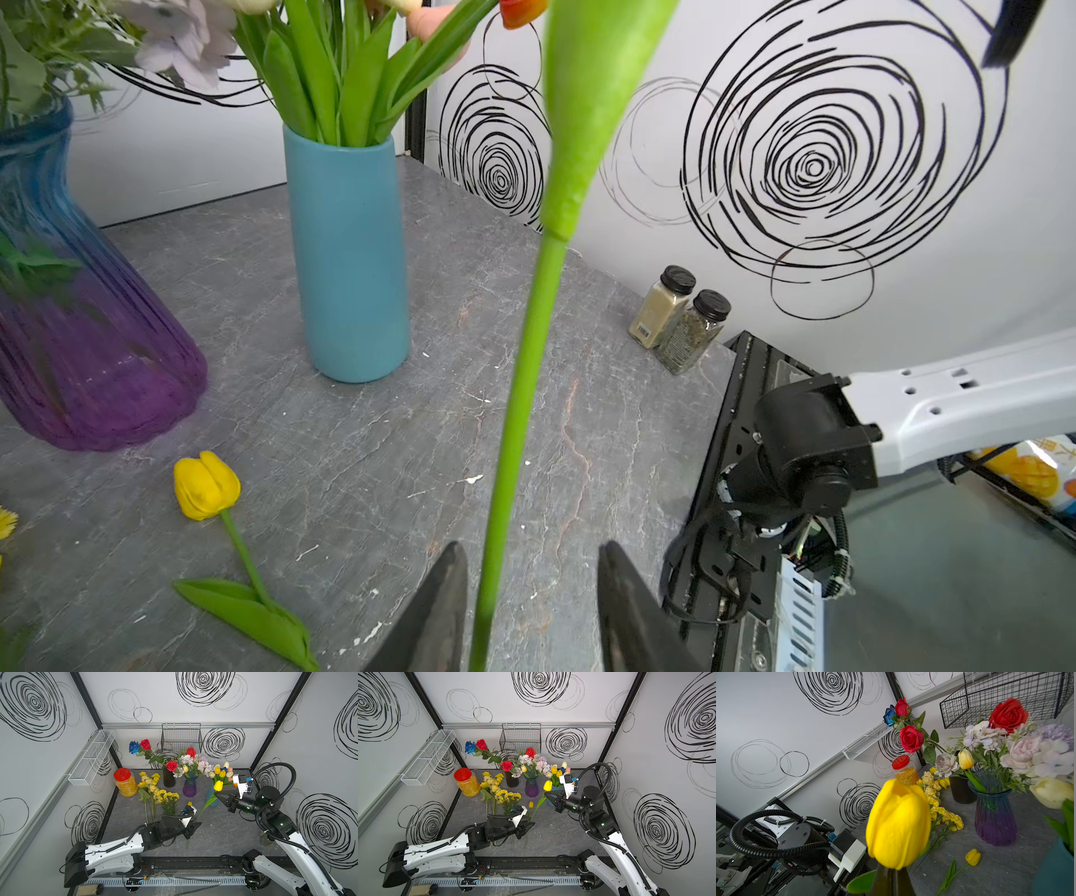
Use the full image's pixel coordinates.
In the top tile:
What's the depth of the blue vase @ x=350, y=261 in this frame?
297 mm
What's the physical length of the blue vase @ x=350, y=261?
208 mm
